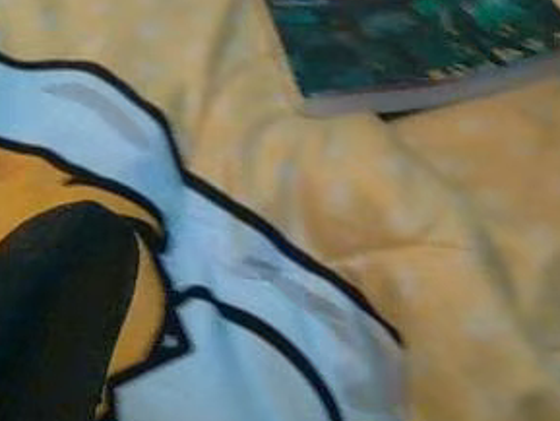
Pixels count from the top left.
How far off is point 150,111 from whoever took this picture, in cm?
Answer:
35.4
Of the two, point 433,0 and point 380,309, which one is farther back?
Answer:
point 433,0
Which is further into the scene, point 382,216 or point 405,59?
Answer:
point 405,59
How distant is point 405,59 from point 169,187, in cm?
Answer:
12.9
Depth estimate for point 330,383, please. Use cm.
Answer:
29.6
